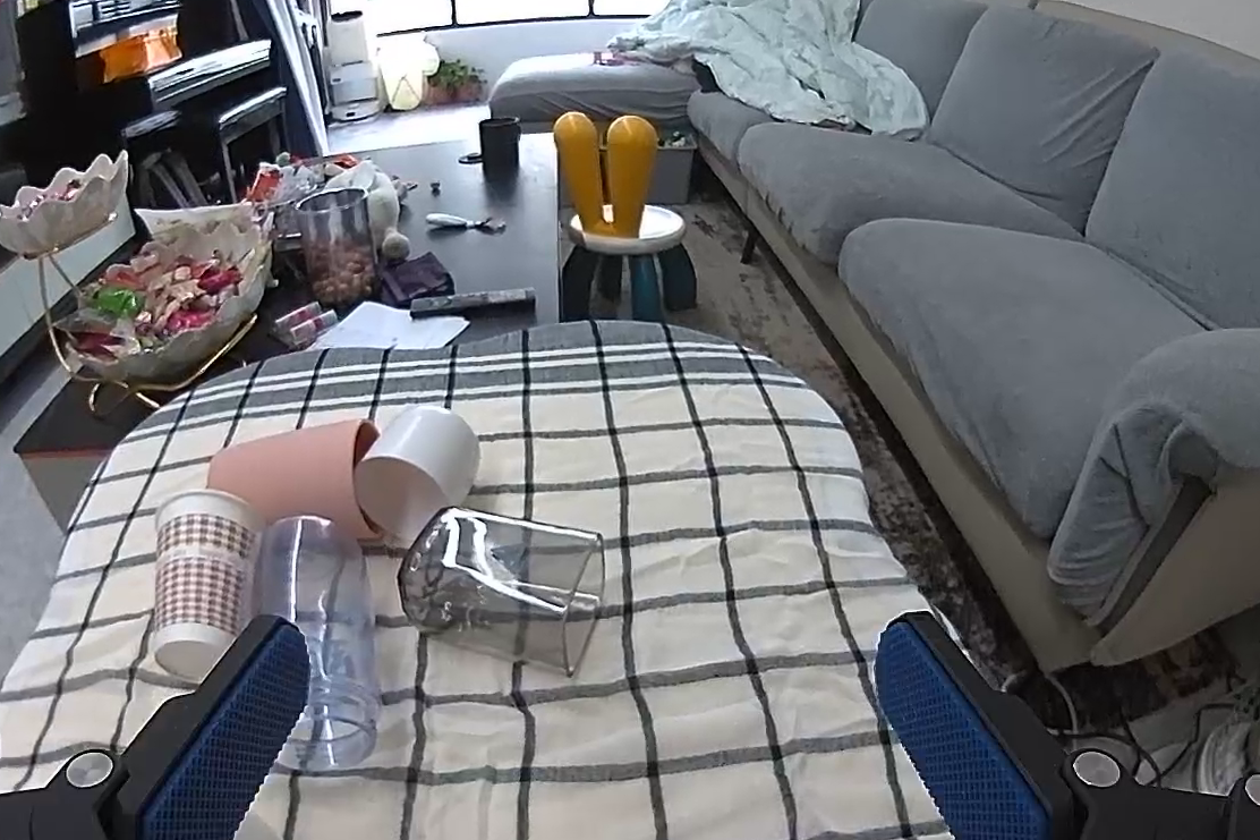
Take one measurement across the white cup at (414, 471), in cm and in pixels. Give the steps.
True size ≈ 8.4 cm
Edges: (368, 518), (464, 421)
Size in pixels = sqrt((464 - 368)^2 + (518 - 421)^2) = 136 px
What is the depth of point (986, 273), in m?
0.921
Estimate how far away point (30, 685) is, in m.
0.310
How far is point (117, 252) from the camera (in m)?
1.967
